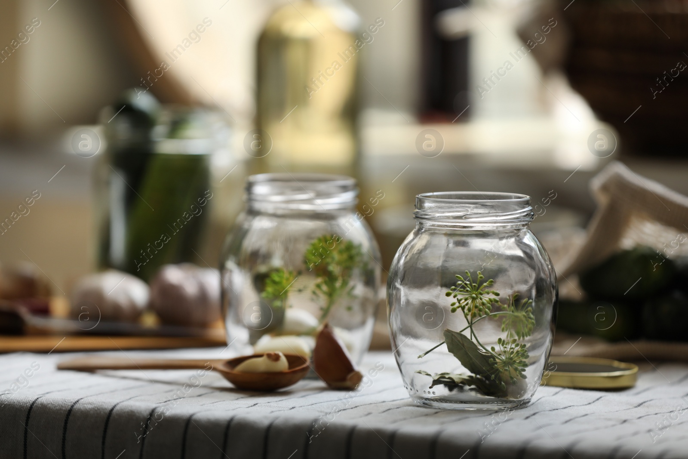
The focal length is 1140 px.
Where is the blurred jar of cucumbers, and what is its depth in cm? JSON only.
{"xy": [153, 183], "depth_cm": 90.3}
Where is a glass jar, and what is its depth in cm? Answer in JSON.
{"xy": [472, 301], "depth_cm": 61.6}
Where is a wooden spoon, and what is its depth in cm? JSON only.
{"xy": [214, 364], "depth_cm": 69.1}
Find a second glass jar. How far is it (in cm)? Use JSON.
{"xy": [301, 264], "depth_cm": 70.8}
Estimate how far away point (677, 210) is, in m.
0.77
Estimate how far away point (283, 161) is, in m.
1.05
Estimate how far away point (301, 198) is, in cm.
72.4
